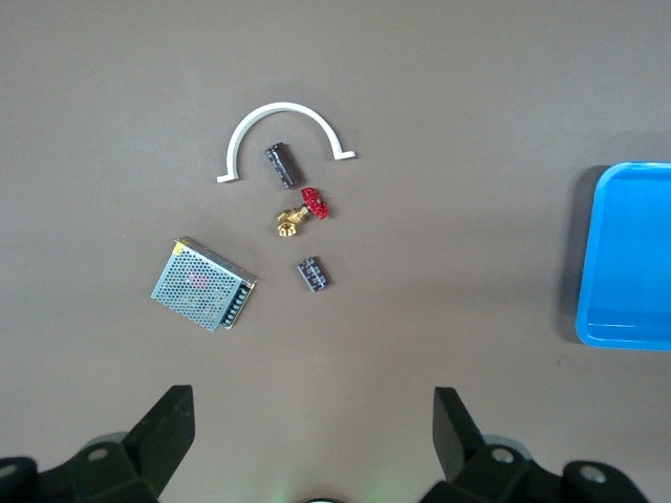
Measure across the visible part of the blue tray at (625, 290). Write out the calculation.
Physical span ≈ 26.2 cm
Edge pixels: (623, 162), (623, 347)
Span in pixels = 347 − 162 = 185 px
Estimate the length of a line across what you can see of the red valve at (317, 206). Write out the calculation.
Physical span ≈ 4.8 cm
Edge pixels: (305, 189), (325, 217)
Span in pixels = √((325 − 305)² + (217 − 189)²) = 34 px
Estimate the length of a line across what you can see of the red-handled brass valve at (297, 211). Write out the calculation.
Physical span ≈ 7.2 cm
Edge pixels: (278, 222), (322, 199)
Span in pixels = √((322 − 278)² + (222 − 199)²) = 50 px
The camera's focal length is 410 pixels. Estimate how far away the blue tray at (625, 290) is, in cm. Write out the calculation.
Depth = focal length × physical span / span in pixels = 410 × 26.2 / 185 = 58.1 cm
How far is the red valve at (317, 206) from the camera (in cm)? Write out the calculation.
Depth = focal length × physical span / span in pixels = 410 × 4.8 / 34 = 57.9 cm
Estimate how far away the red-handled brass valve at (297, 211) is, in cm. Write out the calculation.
Depth = focal length × physical span / span in pixels = 410 × 7.2 / 50 = 59.0 cm
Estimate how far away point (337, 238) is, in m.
0.612
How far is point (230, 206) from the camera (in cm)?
61.4
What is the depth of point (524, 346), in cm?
62.6
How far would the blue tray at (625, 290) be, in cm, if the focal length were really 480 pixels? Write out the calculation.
Depth = focal length × physical span / span in pixels = 480 × 26.2 / 185 = 68.0 cm
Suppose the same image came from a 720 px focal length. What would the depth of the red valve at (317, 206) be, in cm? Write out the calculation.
Depth = focal length × physical span / span in pixels = 720 × 4.8 / 34 = 101.6 cm
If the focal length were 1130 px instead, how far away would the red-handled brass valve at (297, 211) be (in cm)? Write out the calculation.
Depth = focal length × physical span / span in pixels = 1130 × 7.2 / 50 = 162.7 cm
